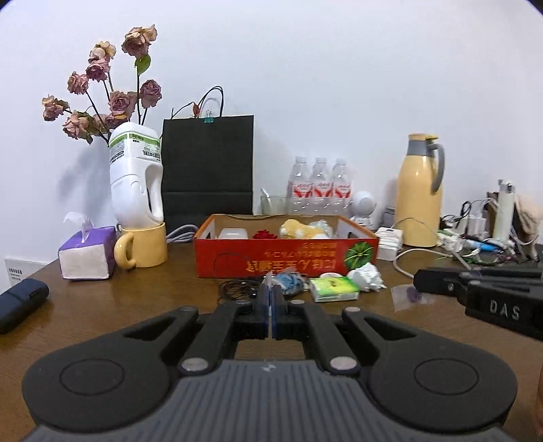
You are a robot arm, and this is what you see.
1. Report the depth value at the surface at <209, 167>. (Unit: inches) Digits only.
24.6
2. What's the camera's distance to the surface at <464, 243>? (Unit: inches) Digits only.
22.2
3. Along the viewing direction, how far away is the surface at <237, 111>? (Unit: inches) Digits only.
27.5
